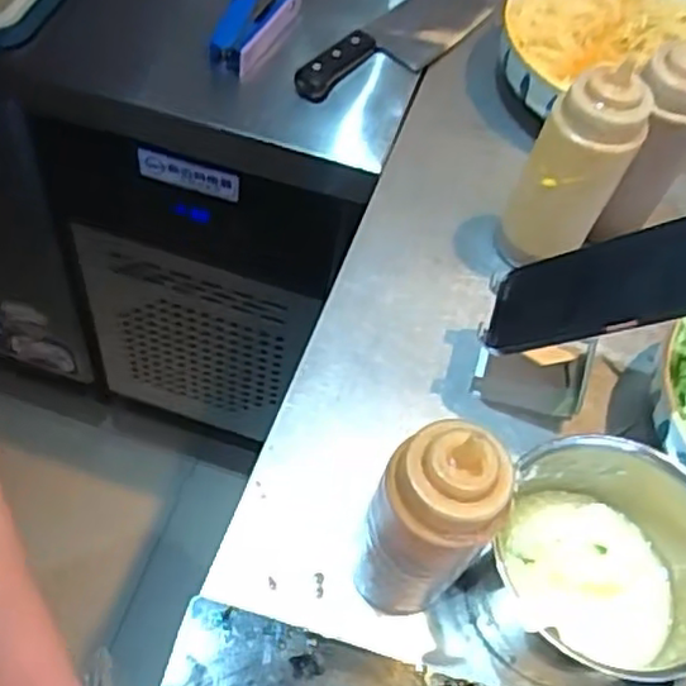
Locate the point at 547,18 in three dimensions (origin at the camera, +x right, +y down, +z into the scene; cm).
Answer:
(19.1, -30.9, 82.3)

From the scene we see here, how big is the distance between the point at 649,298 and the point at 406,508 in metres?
0.21

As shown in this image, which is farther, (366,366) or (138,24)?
(138,24)

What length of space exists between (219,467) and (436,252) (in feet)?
2.71

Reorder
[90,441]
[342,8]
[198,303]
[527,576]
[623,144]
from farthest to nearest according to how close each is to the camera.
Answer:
1. [90,441]
2. [198,303]
3. [342,8]
4. [623,144]
5. [527,576]

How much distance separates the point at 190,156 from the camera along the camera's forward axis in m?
0.80

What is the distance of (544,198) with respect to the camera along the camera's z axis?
63.7cm

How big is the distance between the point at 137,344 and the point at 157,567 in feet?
1.21

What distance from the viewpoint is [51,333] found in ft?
3.85

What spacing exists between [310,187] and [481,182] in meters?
0.16

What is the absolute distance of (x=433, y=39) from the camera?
2.787 feet

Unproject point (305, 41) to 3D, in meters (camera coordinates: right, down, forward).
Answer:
(-0.041, -0.298, 0.819)

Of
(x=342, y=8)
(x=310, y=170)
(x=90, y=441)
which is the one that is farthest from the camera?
(x=90, y=441)

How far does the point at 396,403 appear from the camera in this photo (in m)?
0.62

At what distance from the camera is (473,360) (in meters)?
0.64

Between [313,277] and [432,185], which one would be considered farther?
[313,277]

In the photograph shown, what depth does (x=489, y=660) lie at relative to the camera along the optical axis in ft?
1.72

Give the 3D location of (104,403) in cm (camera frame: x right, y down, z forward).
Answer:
(-43.9, 11.1, 142.1)

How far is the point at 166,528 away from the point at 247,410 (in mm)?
274

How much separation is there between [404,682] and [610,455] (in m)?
0.19

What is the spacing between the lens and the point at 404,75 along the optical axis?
820 millimetres

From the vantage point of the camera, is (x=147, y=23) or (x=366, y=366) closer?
(x=366, y=366)

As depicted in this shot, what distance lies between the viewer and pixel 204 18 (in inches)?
32.15
